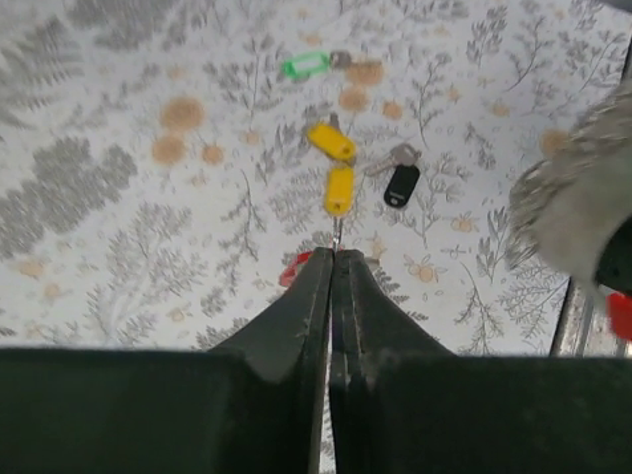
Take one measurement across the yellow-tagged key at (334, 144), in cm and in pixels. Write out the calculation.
True size: about 4.7 cm
Edges: (310, 127), (352, 156)
Size in pixels = sqrt((352 - 310)^2 + (156 - 127)^2) = 51 px
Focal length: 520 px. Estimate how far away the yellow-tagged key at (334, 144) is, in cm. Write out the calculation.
Depth = focal length * true size / size in pixels = 520 * 4.7 / 51 = 47.9 cm
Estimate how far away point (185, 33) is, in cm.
52.7
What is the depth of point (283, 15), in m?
0.553
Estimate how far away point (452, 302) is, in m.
0.403
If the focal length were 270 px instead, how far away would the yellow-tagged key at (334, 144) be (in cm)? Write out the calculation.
Depth = focal length * true size / size in pixels = 270 * 4.7 / 51 = 24.9 cm
